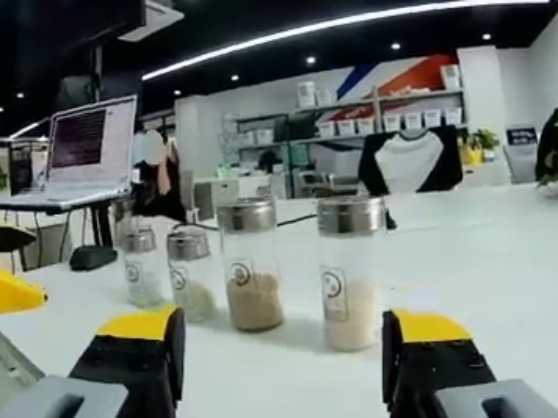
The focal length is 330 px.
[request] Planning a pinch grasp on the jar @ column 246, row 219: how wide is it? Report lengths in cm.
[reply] about 4.7 centimeters
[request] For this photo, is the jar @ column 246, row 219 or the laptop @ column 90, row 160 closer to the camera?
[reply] the jar
